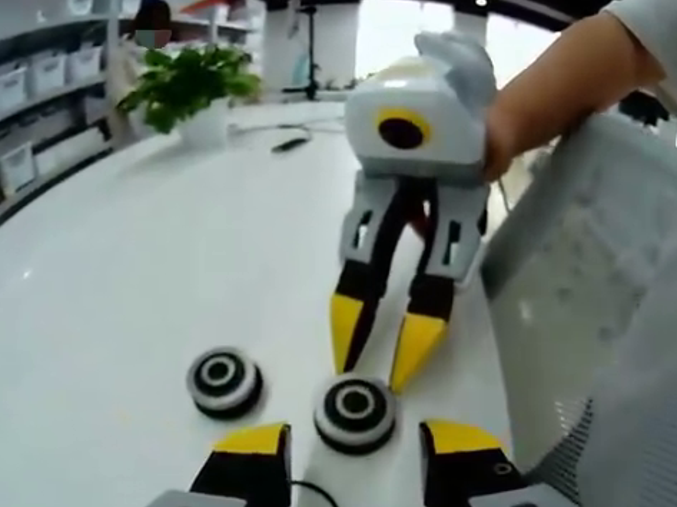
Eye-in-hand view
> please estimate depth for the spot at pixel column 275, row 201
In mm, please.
393
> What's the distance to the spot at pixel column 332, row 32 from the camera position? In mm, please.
3853
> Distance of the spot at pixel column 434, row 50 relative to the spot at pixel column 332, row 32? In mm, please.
5034
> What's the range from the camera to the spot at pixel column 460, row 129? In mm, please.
134
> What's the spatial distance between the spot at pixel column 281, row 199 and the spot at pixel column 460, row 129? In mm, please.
296
